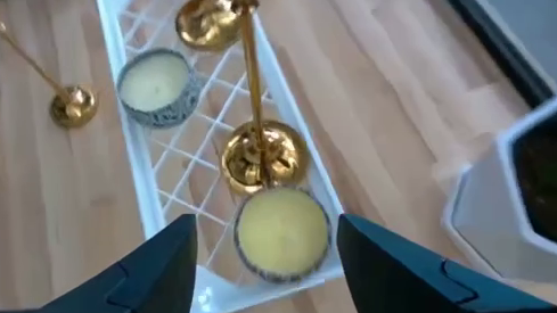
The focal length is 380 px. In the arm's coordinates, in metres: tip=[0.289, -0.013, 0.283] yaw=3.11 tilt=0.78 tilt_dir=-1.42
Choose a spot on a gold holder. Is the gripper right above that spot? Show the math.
Gold holder: at (260, 151)
Spot straight below the gripper: (295, 285)
Gap right in the picture ≈ -0.019 m
Gap up in the picture ≈ 0.088 m
Picture right, in the arm's axes = (cos(yaw), sin(yaw)) = (cos(3.11), sin(3.11)) = (-1.000, 0.032)
Picture up, in the arm's axes = (-sin(yaw), cos(yaw)) = (-0.032, -1.000)
Move = gap right × picture right + gap up × picture up = -0.019 × (-1.000, 0.032) + 0.088 × (-0.032, -1.000) = (0.016, -0.089) m
Goal = tip + move = (0.289, -0.013) + (0.016, -0.089) = (0.305, -0.102) m
Distance to move = √(0.016² + (-0.089)²) = 0.090 m
Lined up (within 0.02 m)? 0.090 ≥ 0.02, so no
